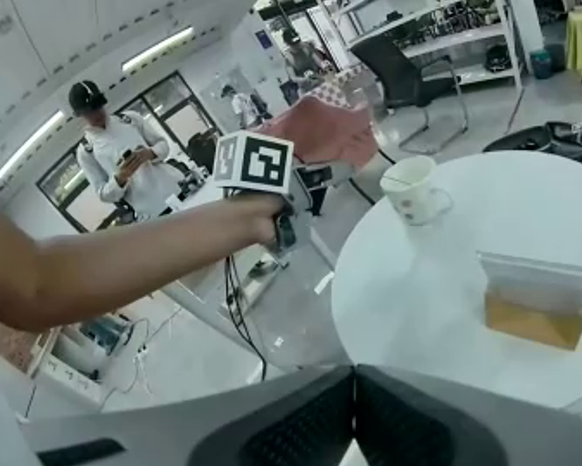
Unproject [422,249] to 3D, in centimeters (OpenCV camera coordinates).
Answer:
(20.0, 2.5, 36.5)

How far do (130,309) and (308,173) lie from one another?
364.6cm

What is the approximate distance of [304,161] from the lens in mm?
1615

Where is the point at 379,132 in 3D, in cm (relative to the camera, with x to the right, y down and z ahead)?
(95.4, -115.5, 271.8)

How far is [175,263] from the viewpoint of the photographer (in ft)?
0.853

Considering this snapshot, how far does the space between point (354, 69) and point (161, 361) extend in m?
3.340

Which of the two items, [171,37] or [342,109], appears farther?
[171,37]

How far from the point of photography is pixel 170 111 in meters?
4.872

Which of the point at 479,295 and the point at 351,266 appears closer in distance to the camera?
the point at 479,295

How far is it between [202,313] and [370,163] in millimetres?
1920

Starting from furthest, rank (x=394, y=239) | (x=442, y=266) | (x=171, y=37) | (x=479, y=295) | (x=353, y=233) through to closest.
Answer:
(x=171, y=37)
(x=353, y=233)
(x=394, y=239)
(x=442, y=266)
(x=479, y=295)

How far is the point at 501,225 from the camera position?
0.986 ft

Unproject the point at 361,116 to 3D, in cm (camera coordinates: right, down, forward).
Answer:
(43.7, -77.0, 158.3)

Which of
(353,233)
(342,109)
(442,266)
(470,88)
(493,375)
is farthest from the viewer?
(470,88)

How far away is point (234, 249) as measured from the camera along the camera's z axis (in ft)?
0.988

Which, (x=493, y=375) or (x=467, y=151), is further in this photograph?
(x=467, y=151)

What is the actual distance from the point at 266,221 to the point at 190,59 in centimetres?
559.6

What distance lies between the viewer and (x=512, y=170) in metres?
0.349

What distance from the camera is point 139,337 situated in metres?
2.484

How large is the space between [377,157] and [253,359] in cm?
189.6

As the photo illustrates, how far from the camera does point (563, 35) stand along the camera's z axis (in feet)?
4.685

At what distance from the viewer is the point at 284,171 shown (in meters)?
0.310

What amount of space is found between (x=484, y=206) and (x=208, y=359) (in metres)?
1.793
